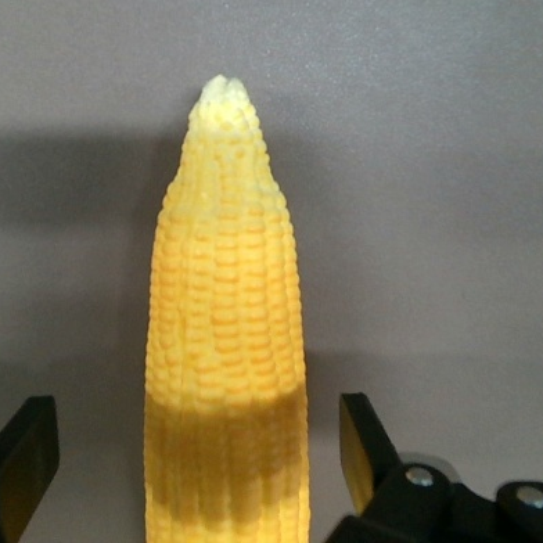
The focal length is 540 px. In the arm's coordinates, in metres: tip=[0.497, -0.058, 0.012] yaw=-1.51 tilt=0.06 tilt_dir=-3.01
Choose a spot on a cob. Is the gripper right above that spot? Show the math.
Cob: pixel (223, 323)
Where the gripper would land: (199, 407)
Gap right in the image ≈ 0.007 m
Gap up in the image ≈ 0.039 m
Image right, in the arm's axes = (cos(yaw), sin(yaw)) = (cos(-1.51), sin(-1.51)) = (0.061, -0.998)
Image up, in the arm's axes = (-sin(yaw), cos(yaw)) = (0.998, 0.061)
Move = gap right · image right + gap up · image up = 0.007 · (0.061, -0.998) + 0.039 · (0.998, 0.061) = (0.039, -0.005) m
Target = tip + move = (0.497, -0.058) + (0.039, -0.005) = (0.536, -0.063) m
Distance to move = √(0.039² + (-0.005)²) = 0.039 m
Lined up (within 0.02 m)? 0.039 ≥ 0.02, so no
